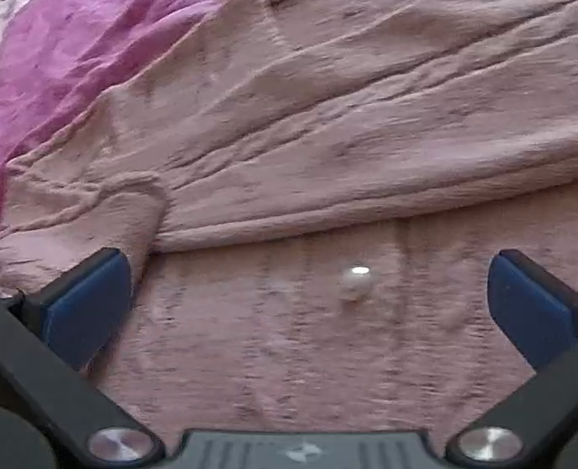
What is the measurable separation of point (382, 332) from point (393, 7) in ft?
0.586

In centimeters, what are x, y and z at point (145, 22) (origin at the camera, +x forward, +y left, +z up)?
(48.8, 12.0, 17.2)

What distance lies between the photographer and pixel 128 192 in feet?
1.032

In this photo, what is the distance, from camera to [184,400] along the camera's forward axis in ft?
0.805

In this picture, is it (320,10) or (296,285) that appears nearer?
(296,285)

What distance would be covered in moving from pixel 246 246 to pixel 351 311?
0.231 feet

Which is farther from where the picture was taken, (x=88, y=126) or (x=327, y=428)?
(x=88, y=126)

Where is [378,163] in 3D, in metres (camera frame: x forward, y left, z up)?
(0.245, -0.035, 0.028)

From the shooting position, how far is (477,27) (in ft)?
0.818

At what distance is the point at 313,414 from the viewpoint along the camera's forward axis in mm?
209

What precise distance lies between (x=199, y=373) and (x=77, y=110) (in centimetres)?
29.0

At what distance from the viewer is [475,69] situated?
244 mm

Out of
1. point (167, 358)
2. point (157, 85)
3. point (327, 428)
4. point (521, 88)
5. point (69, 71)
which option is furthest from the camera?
point (69, 71)

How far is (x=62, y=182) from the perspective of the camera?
16.11 inches

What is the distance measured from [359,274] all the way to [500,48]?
10.9 centimetres

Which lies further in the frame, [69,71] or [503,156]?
[69,71]

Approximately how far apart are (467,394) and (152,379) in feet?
0.450

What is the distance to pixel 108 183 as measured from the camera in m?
0.314

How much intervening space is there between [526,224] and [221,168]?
15.9 cm

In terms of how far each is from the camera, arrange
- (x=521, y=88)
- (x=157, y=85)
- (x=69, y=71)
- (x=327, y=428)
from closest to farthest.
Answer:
(x=327, y=428)
(x=521, y=88)
(x=157, y=85)
(x=69, y=71)

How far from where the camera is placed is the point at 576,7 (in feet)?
0.735

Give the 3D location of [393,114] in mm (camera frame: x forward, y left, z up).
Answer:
(254, -43, 49)

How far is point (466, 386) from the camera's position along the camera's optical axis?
18.5 cm
